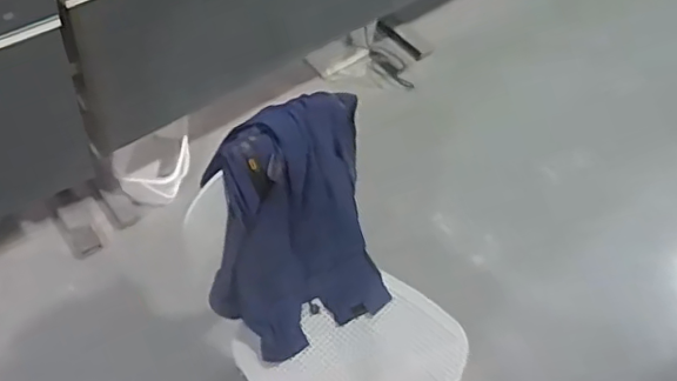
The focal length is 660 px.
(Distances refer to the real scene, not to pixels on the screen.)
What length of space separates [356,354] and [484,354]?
2.534 feet

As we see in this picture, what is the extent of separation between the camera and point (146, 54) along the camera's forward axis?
176.8cm

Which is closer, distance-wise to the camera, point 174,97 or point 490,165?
point 174,97

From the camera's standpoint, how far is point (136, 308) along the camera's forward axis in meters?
1.662

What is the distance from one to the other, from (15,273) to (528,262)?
139.2 centimetres

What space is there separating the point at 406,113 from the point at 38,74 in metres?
1.077

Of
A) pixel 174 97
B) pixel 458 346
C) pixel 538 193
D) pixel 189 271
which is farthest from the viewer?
pixel 538 193

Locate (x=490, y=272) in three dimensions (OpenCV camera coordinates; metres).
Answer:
(0.413, 0.227, 1.885)

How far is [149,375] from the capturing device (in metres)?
1.664

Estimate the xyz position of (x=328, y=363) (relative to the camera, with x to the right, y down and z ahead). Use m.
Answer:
(-0.020, 0.310, 1.177)

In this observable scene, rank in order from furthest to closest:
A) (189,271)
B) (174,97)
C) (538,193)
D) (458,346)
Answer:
(538,193)
(174,97)
(189,271)
(458,346)

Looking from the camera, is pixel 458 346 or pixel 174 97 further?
pixel 174 97

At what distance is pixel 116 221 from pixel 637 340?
151.0 cm

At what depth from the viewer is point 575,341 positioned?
1765 millimetres

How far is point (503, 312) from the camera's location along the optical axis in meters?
1.852

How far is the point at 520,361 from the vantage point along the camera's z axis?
1.810m

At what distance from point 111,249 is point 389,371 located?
2.844ft

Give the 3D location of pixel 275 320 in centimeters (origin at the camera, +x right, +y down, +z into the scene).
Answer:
(-11.1, 22.7, 114.2)

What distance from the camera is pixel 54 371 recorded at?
169.0 centimetres

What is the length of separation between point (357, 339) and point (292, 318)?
128 millimetres

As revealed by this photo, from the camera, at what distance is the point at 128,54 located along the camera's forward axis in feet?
5.667

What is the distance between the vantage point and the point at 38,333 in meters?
1.696

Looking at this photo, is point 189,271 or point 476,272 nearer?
point 189,271
